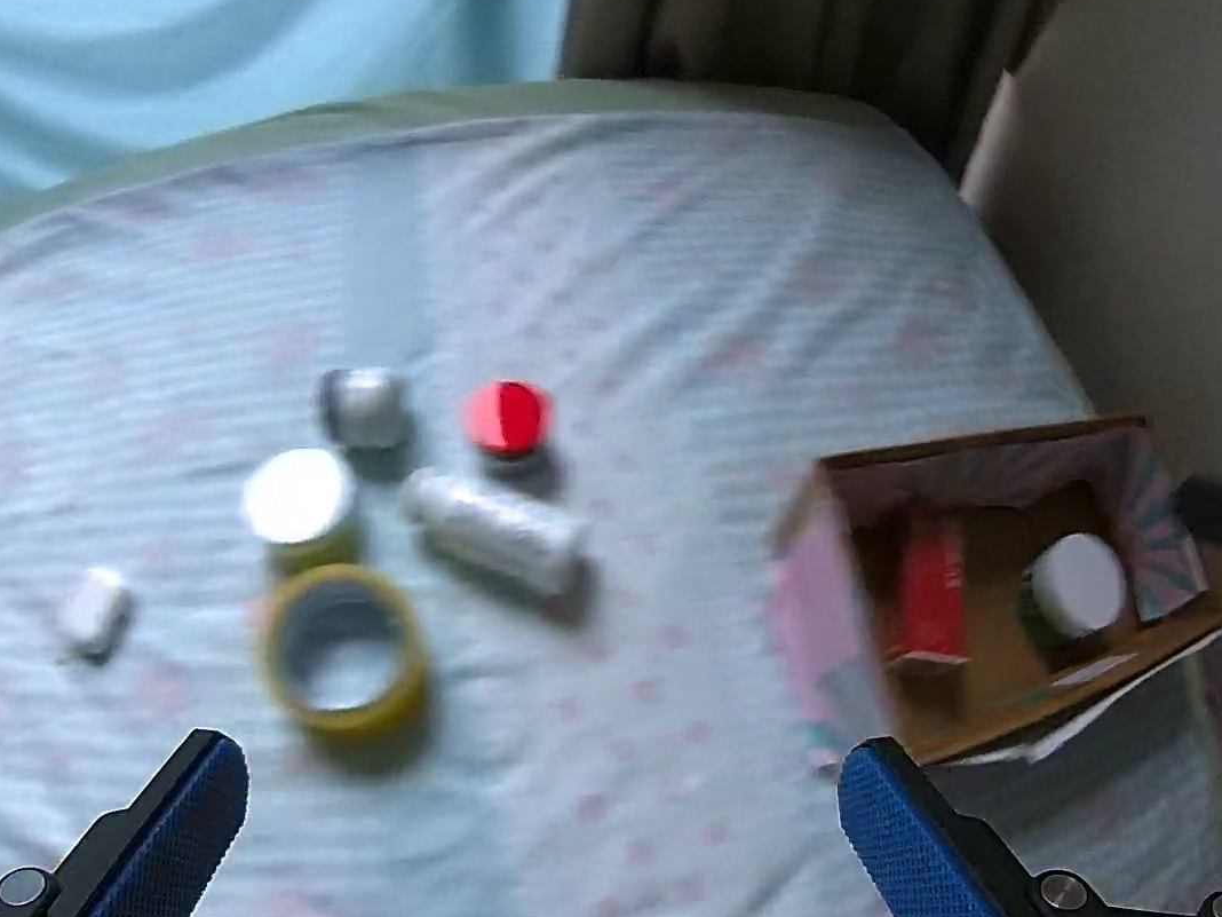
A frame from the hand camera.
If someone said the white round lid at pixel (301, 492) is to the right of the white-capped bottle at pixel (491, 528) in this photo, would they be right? No.
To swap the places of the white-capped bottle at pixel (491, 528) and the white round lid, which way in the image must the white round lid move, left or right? Right.
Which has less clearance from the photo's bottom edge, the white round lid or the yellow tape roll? The yellow tape roll.
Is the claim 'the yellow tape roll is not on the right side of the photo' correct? Yes.
